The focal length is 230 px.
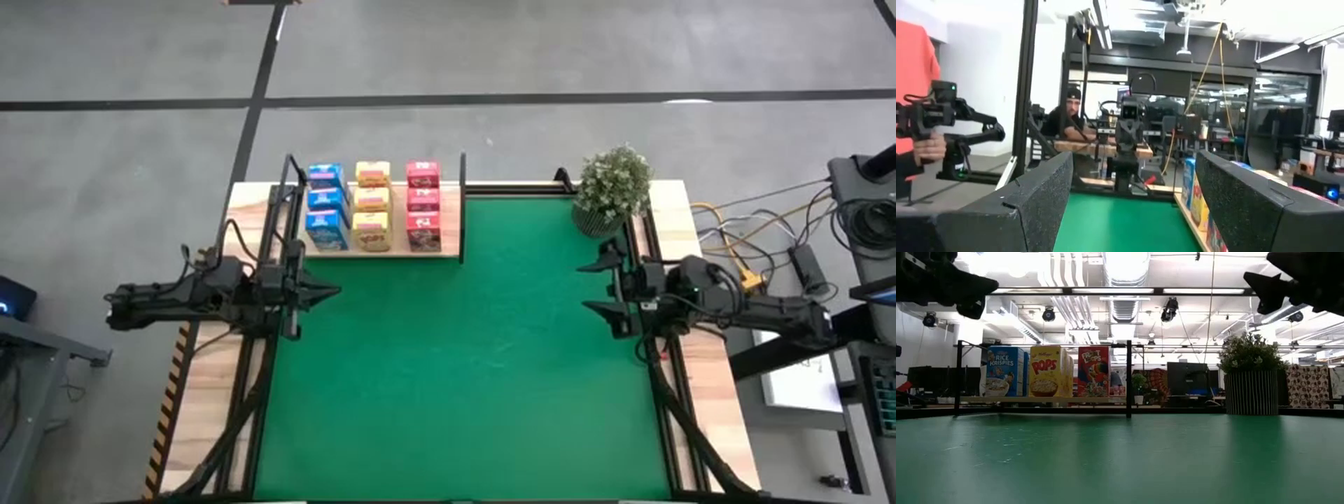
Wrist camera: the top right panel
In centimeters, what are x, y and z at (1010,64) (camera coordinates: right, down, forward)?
(-195.4, -107.0, 411.2)

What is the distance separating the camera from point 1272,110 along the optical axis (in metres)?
4.67

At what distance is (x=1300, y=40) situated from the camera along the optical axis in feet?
12.83

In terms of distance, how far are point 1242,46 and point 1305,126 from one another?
6.902ft

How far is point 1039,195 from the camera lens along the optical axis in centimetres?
7.0

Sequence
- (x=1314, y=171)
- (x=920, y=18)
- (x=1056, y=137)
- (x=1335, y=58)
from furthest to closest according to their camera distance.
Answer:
(x=1335, y=58) > (x=920, y=18) > (x=1314, y=171) > (x=1056, y=137)

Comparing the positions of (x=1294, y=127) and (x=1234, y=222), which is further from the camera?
(x=1294, y=127)

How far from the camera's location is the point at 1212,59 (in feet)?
14.85

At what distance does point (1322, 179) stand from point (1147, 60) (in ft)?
10.75

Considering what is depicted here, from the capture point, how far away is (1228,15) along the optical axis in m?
3.64

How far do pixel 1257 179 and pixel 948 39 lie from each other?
5270mm

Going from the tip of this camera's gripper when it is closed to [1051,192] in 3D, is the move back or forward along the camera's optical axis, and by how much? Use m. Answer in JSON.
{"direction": "back", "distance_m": 0.030}

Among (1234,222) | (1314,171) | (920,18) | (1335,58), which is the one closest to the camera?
(1234,222)

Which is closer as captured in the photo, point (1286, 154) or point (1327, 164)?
point (1327, 164)

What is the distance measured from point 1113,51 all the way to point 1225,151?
2.89 m

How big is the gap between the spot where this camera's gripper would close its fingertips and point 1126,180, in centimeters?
67.0

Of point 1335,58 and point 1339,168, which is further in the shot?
point 1335,58

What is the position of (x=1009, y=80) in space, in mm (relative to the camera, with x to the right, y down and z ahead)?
(-1978, -777, 4111)

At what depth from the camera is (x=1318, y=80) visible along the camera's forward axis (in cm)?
456.6

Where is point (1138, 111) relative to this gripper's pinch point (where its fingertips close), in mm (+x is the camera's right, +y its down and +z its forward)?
(46, -53, 538)

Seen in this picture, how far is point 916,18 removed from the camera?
357.7 cm

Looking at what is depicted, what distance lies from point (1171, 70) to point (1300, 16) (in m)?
2.12

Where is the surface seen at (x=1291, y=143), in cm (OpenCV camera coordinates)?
(360.4, 42.1, 467.5)

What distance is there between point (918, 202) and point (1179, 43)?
4612 millimetres

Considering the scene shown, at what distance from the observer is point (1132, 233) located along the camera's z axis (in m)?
0.53

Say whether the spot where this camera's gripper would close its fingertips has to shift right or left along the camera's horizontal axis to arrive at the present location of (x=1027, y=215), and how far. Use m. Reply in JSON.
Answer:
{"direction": "left", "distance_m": 0.036}

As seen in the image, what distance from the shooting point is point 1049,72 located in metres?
4.36
